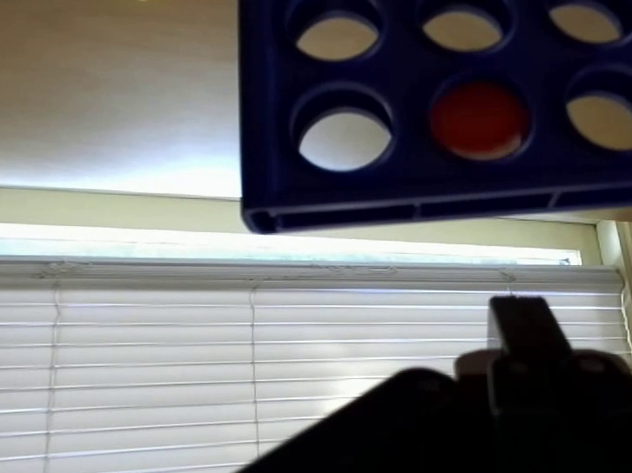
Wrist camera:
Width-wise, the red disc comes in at 25 mm.
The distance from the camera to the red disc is 160 mm.
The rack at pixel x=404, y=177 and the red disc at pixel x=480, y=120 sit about 26 mm from each other.
